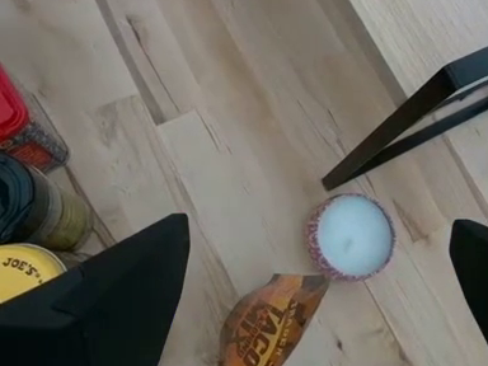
(1) Which side of centre would the yellow lid appear on in a copy of this photo wrongly mirrored left-to-right twice, right or left?
Solution: left
(2) If I tell the robot to shift its gripper leftward in the camera frame, will that help it reach the yellow lid?
Solution: yes
